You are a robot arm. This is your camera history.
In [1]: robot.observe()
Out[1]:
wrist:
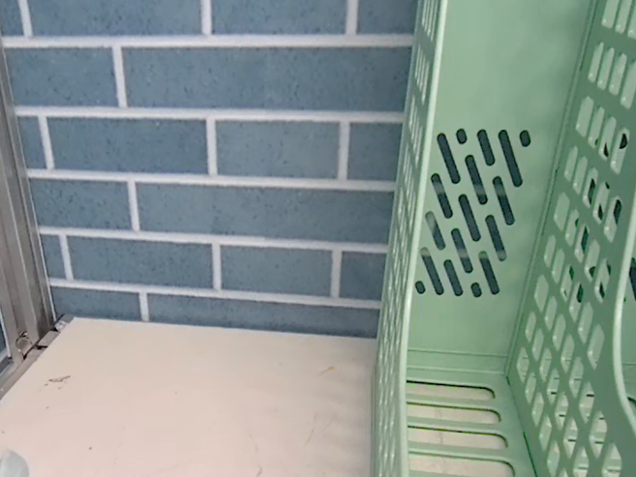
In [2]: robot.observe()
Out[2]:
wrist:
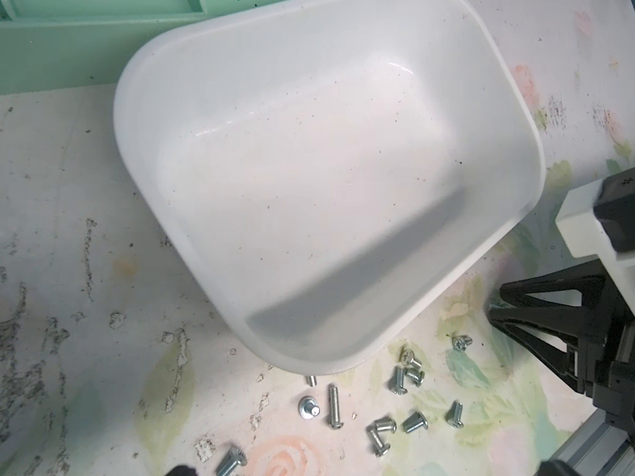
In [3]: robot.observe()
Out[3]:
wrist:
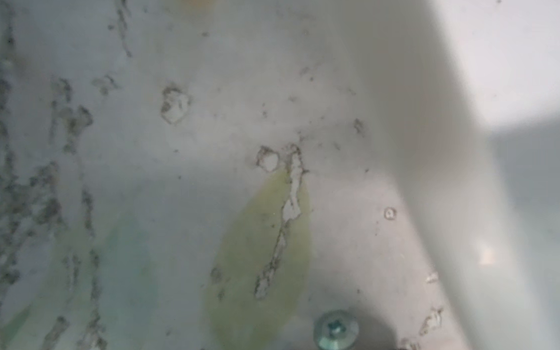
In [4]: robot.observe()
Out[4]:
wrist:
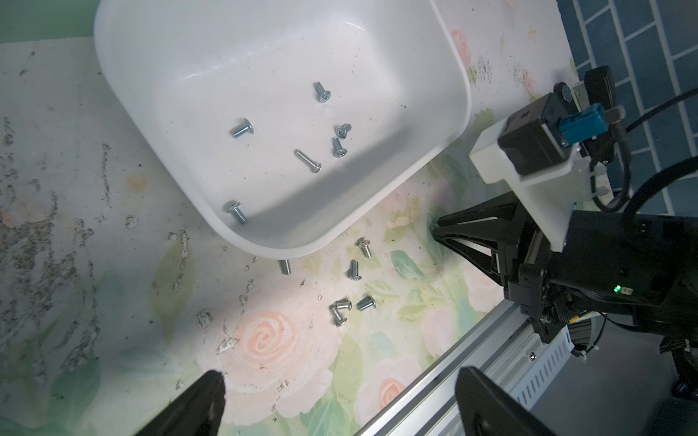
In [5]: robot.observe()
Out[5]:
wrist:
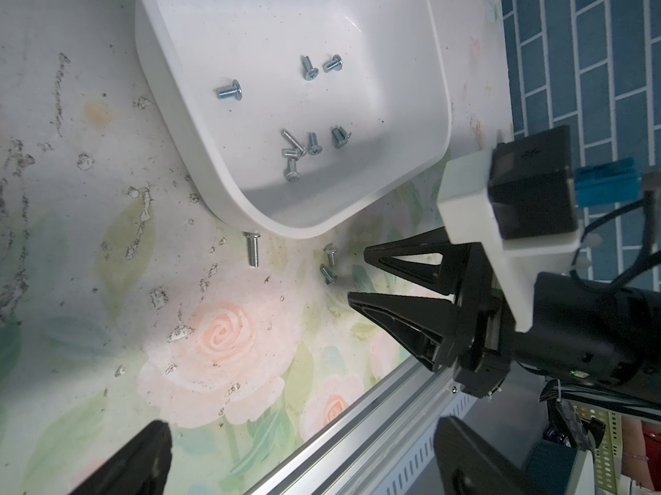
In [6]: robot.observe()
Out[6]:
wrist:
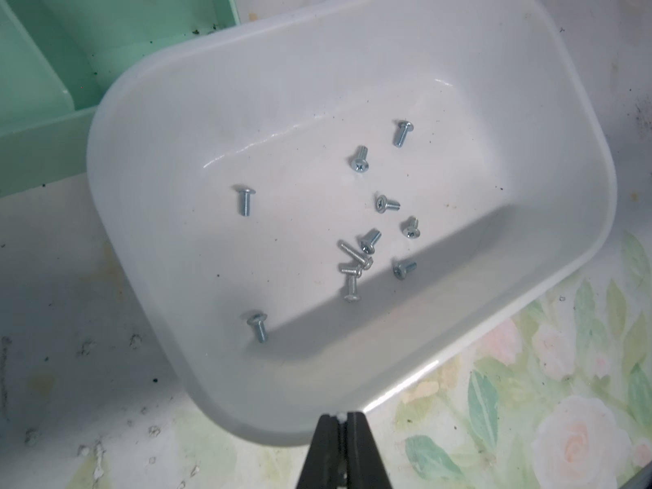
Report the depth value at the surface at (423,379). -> 7 inches.
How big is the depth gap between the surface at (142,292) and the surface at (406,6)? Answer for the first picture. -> 3 inches.
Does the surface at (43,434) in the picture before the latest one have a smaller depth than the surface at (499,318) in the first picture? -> Yes.
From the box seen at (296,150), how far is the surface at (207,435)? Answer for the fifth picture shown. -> 8 inches.
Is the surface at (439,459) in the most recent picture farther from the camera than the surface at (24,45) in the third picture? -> Yes.
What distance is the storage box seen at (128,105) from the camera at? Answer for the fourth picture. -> 5 inches.
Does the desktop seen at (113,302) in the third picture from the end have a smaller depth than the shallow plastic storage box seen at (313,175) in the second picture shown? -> Yes.
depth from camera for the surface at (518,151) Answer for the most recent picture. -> 7 inches.
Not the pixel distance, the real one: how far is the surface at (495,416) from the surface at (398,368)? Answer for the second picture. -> 4 inches.
